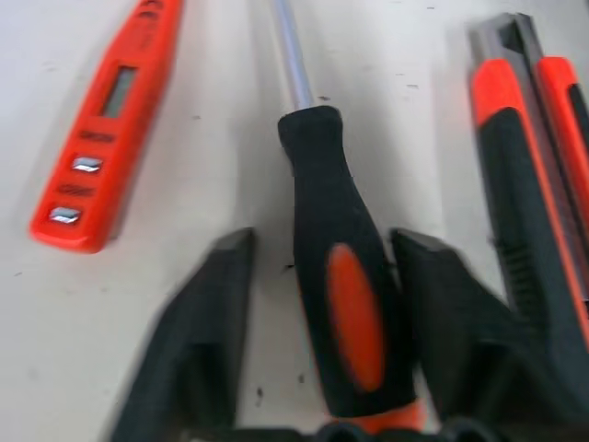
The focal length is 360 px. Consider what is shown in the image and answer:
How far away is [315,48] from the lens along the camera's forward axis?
0.407 ft

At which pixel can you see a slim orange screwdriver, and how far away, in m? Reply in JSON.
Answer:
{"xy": [106, 121], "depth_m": 0.102}

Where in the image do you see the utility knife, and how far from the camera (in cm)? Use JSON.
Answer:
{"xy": [529, 176], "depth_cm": 10.0}

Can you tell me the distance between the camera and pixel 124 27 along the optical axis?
115 millimetres

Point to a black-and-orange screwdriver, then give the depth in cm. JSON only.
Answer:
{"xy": [336, 277], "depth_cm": 8.5}

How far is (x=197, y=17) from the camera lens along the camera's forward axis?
12.6 centimetres

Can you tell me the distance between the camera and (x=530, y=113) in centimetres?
11.0

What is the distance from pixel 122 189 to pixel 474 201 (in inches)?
3.98

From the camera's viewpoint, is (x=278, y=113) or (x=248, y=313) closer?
(x=248, y=313)

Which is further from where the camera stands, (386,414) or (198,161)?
(198,161)

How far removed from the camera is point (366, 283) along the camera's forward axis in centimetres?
8.6

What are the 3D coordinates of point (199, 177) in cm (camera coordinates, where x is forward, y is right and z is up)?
(10.8, -2.8, 1.3)

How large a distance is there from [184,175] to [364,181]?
0.054m

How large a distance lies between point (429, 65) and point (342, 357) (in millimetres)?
100

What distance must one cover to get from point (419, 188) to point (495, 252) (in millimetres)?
28

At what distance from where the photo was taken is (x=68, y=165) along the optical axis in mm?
98

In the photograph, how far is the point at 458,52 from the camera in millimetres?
125

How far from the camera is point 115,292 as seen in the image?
0.315 ft

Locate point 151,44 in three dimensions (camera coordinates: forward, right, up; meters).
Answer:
(0.113, -0.044, 0.055)

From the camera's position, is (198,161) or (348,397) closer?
(348,397)
